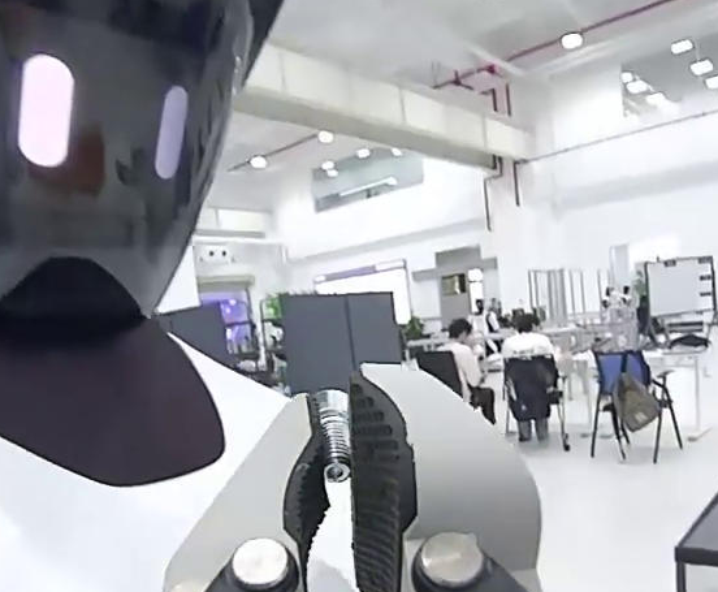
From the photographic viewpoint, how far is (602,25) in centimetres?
696.6

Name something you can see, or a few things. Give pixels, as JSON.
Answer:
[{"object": "small threaded metal bolt", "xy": [332, 432]}]

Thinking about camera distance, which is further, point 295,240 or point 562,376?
point 295,240

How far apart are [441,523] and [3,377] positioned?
0.234 meters

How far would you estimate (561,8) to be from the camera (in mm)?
6565

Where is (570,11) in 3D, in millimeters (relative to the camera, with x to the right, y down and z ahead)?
(2046, -2806, 6585)

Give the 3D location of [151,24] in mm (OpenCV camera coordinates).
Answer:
(-77, -97, 248)

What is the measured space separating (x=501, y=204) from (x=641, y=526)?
4979 millimetres

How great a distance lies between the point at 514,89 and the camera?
8.070 metres

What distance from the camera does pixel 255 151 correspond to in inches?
292.64

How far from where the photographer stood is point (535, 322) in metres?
6.230

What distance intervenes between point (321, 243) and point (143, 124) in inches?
280.46

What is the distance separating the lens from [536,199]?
787.5 cm

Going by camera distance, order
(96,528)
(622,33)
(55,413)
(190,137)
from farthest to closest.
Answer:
(622,33)
(190,137)
(55,413)
(96,528)

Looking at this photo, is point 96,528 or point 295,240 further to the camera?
point 295,240

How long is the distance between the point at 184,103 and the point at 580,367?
5857 millimetres

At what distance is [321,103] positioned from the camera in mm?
6470

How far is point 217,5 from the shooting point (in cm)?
26.2
